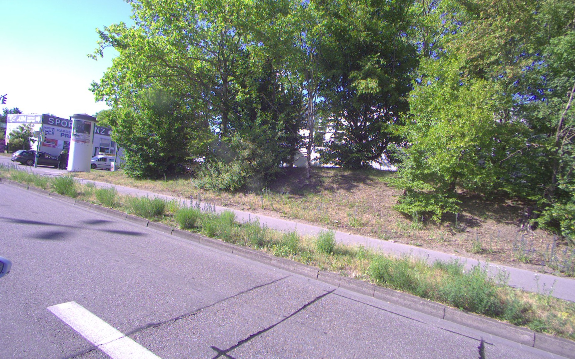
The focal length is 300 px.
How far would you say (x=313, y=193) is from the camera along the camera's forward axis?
12.9 metres

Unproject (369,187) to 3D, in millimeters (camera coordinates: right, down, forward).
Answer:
(3512, -13, 12828)

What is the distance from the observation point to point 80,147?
20849 mm

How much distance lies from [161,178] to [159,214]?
31.9 ft

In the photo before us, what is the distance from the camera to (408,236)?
888 cm

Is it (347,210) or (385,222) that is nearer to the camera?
(385,222)

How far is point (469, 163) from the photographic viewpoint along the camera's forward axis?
29.8ft

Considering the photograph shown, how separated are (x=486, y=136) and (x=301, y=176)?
7879 mm

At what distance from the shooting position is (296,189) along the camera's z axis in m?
13.5

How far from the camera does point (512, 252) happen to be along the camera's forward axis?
7.83 meters

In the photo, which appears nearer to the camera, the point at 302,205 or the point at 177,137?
the point at 302,205

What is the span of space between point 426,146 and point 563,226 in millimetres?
4455

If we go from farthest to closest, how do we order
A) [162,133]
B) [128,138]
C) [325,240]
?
1. [128,138]
2. [162,133]
3. [325,240]

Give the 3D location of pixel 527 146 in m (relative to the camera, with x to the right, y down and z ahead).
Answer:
(7.06, -1.17, 8.74)

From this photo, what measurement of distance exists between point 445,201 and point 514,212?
7.72ft

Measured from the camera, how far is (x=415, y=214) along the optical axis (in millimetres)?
9634

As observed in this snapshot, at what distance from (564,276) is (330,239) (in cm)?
547

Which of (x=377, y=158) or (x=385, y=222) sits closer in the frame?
(x=385, y=222)

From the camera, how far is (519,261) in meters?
7.28

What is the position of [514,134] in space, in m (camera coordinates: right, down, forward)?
(6.96, -1.57, 9.12)

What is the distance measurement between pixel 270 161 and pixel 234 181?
197 cm

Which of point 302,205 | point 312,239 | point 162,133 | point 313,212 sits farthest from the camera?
point 162,133

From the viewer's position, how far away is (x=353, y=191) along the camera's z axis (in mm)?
12662
